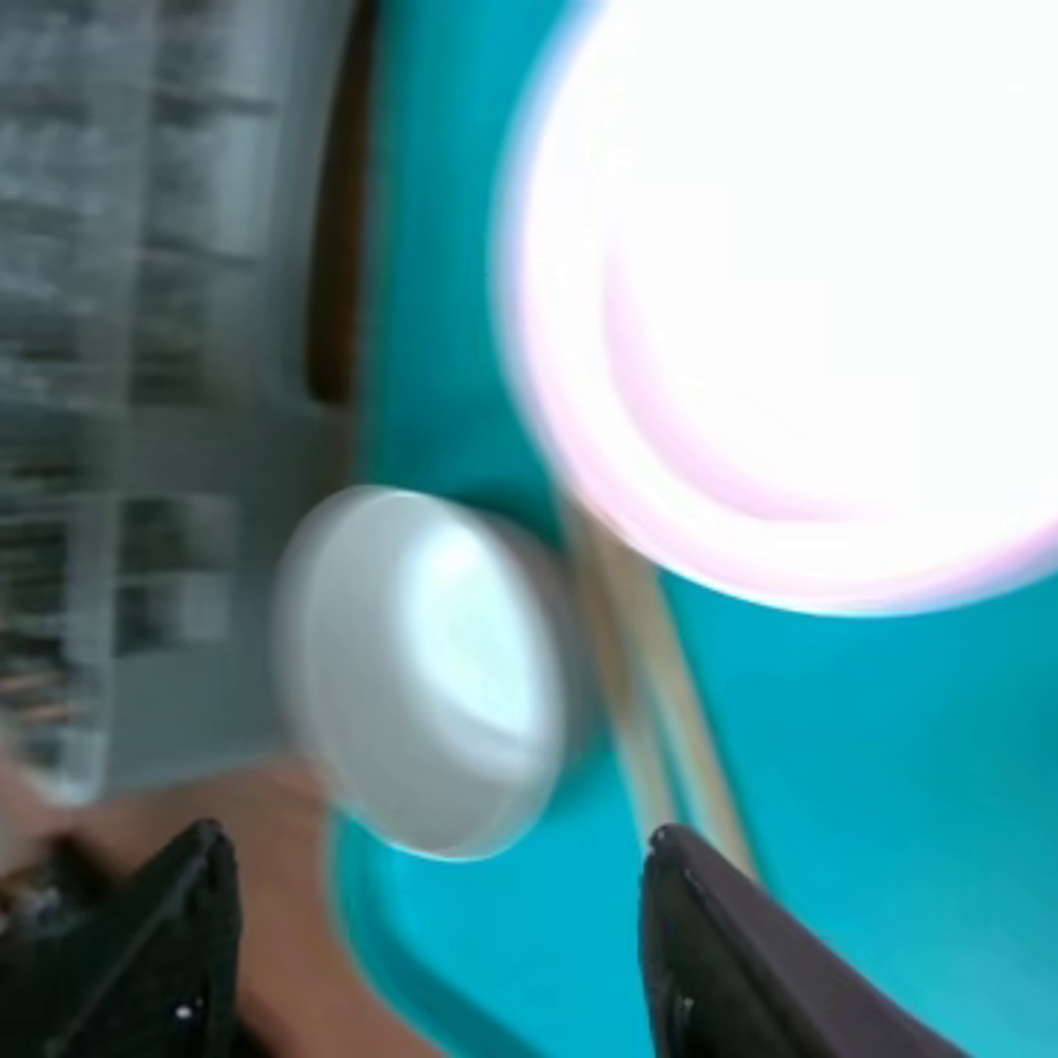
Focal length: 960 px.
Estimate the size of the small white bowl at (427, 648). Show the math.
Physical size ≈ 12.0 cm
Edge pixels: (430, 498), (430, 856)
Size in the image = 856 − 498 = 358 px
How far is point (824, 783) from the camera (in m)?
0.264
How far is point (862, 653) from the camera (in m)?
0.253
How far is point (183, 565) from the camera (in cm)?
36.4
